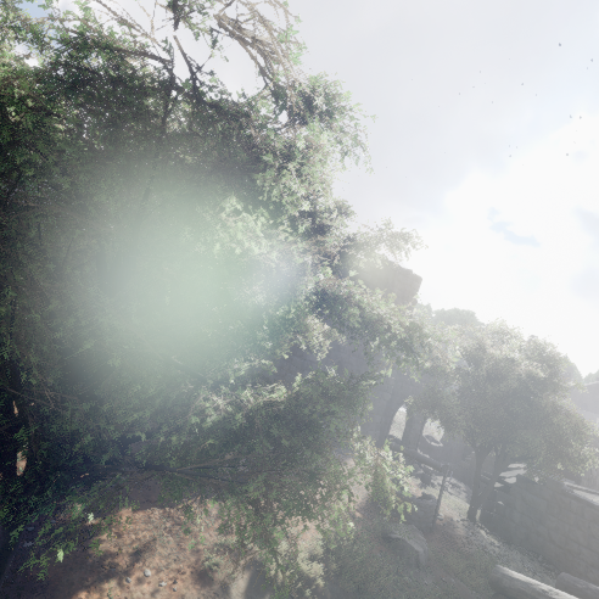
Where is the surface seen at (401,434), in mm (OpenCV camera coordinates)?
(9312, 11928, 35530)

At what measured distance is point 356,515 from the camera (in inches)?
449

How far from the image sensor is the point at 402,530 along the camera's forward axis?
11144 mm

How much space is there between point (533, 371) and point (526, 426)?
6.14 ft

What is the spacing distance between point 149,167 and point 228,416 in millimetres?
2331

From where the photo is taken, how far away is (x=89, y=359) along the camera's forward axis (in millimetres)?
4208

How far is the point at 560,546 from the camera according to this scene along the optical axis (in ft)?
44.5

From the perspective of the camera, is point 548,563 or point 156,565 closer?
point 156,565

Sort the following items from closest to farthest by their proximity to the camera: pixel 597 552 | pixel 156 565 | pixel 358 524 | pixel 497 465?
pixel 156 565
pixel 358 524
pixel 597 552
pixel 497 465

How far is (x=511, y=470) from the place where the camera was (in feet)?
65.4

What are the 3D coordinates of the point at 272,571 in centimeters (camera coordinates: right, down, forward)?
(-44, 487, 758)

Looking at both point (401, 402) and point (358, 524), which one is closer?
point (358, 524)

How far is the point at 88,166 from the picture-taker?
2564 mm

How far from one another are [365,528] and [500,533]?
814 cm

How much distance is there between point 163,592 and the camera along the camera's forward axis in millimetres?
6816

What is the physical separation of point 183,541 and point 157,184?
291 inches

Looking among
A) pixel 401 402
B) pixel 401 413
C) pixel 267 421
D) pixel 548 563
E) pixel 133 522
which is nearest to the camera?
pixel 267 421

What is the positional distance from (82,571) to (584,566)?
14893 mm

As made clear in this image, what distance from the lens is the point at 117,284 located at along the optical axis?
4113 mm

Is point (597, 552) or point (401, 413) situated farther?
point (401, 413)

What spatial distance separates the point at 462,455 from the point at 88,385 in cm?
3332

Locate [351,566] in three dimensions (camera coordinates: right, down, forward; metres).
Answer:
(1.19, 5.78, 8.99)

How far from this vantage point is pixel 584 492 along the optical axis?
60.6 ft
